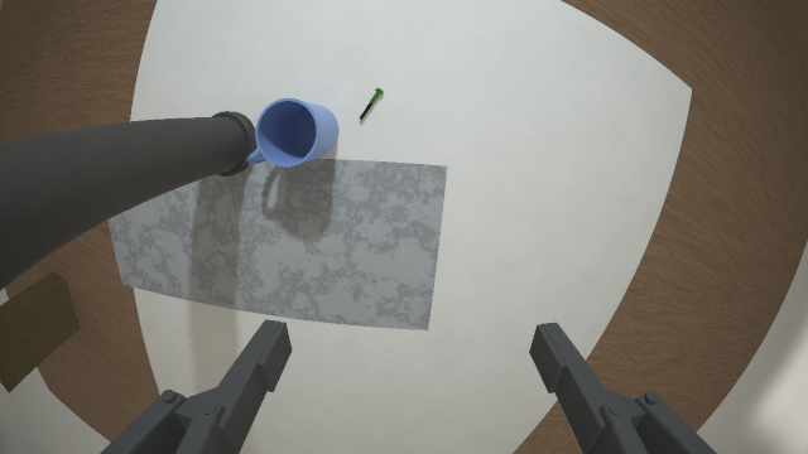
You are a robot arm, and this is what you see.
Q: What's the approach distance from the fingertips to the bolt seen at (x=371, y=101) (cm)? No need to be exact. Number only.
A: 30
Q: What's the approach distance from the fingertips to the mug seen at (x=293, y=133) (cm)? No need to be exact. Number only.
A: 30
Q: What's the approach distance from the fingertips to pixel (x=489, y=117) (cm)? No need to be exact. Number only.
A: 31
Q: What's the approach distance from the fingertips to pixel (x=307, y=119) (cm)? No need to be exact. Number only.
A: 30
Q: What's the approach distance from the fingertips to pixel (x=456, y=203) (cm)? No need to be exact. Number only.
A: 31
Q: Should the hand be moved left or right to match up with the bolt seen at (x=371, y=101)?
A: left
